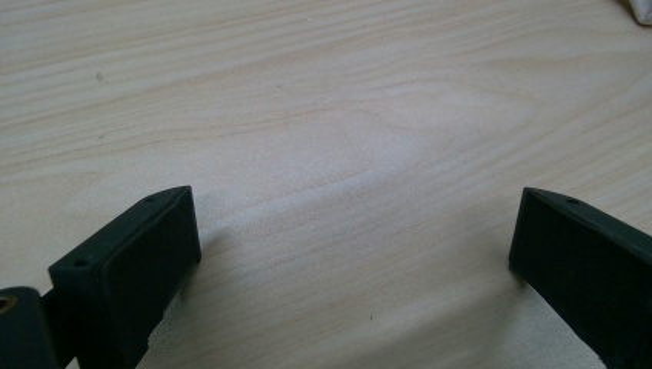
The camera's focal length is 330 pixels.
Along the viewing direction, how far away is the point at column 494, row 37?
roughly 0.141 m
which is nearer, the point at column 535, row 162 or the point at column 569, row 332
the point at column 569, row 332
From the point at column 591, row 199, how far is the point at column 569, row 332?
roughly 0.045 m
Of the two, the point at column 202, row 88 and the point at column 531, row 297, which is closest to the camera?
the point at column 531, row 297
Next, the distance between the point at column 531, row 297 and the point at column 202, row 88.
roughly 0.131 m
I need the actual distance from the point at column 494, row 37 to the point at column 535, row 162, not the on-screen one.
roughly 0.061 m
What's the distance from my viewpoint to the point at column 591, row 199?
roughly 0.108 m
